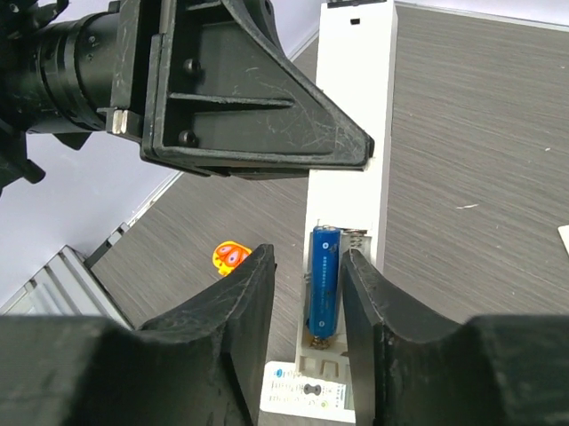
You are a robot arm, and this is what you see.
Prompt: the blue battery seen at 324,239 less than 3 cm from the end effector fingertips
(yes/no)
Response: yes

